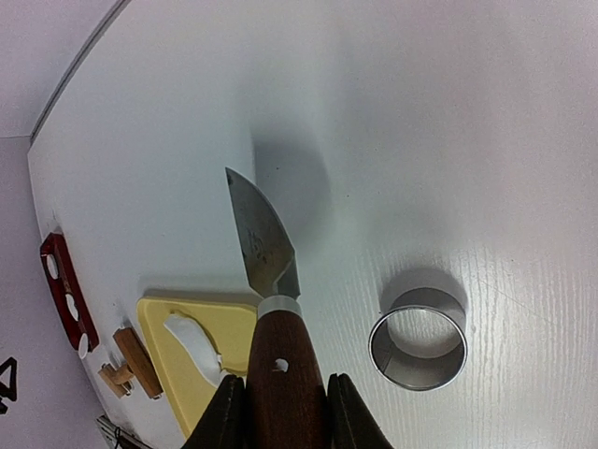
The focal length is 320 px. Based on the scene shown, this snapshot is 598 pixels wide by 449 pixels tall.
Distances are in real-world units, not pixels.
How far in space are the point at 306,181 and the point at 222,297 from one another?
0.462 ft

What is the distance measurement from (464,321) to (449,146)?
0.110 m

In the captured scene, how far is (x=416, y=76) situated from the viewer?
0.566 feet

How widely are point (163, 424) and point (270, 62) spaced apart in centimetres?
54.5

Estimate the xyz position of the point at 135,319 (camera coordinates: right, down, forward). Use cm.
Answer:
(-21.6, 13.0, 39.6)

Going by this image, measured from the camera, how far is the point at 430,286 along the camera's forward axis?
19.3cm

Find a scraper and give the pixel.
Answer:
(260, 238)

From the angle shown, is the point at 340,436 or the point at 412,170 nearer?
the point at 340,436

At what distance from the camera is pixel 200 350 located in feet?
1.004

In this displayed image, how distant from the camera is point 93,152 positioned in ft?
1.252

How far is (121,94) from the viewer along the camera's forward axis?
0.328 m

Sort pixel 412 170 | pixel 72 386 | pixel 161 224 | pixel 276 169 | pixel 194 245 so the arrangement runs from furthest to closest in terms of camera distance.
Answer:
1. pixel 72 386
2. pixel 161 224
3. pixel 194 245
4. pixel 276 169
5. pixel 412 170

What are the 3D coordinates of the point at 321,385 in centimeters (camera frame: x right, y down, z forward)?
(0.9, 4.8, 8.8)

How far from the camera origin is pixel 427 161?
0.180 metres

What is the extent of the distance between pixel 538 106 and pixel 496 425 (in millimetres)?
224

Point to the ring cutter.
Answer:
(418,339)

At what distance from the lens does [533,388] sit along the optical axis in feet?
0.530

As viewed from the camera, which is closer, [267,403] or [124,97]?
[267,403]

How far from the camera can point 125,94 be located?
1.055 feet
